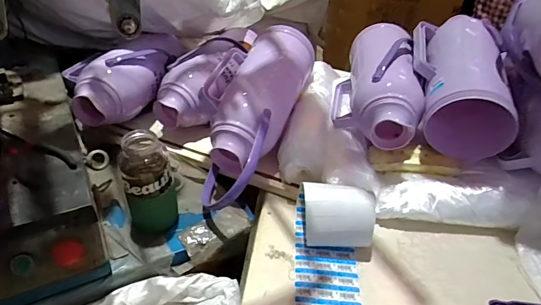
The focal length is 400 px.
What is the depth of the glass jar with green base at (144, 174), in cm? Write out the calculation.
Opposite edges: (136, 129), (160, 232)
Physical size: about 18.7 cm
Size in pixels = sqrt((160 - 136)^2 + (232 - 129)^2) = 106 px
Depth = focal length * physical size / size in pixels = 400 * 18.7 / 106 = 70.6 cm
